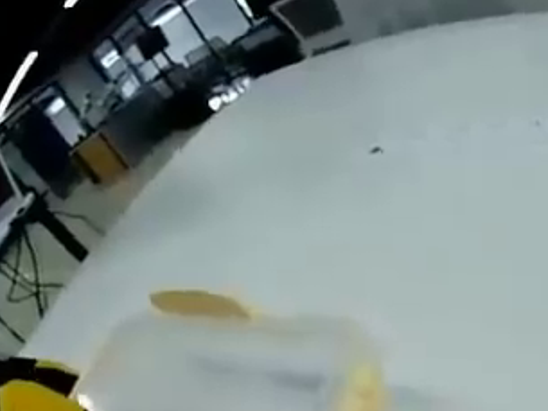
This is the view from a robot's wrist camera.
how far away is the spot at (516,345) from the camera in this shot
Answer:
0.162 m
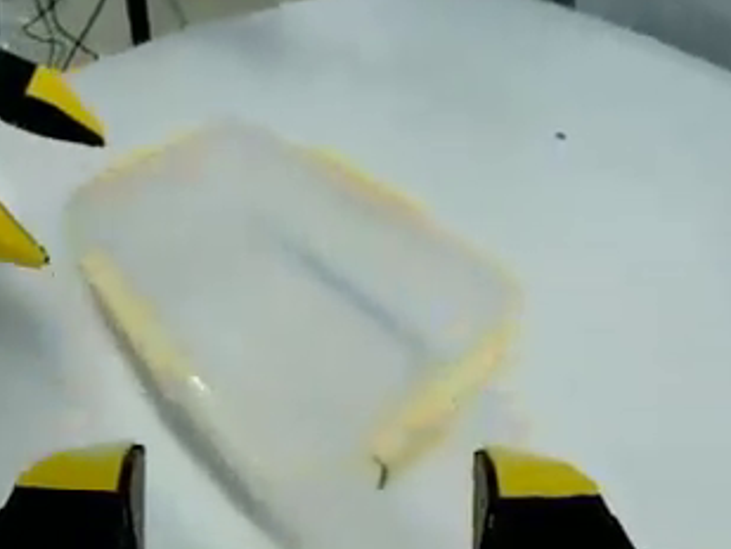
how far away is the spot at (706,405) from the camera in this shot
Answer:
0.211 m
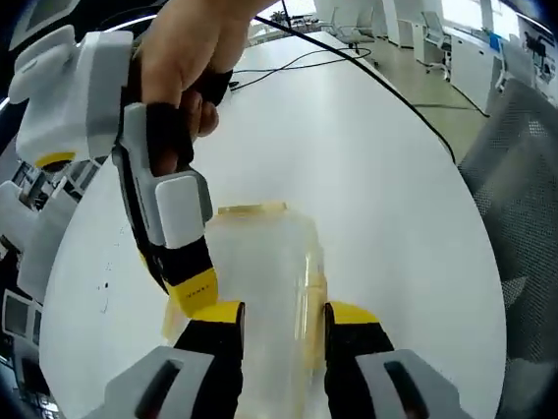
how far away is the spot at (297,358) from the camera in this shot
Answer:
0.154 m
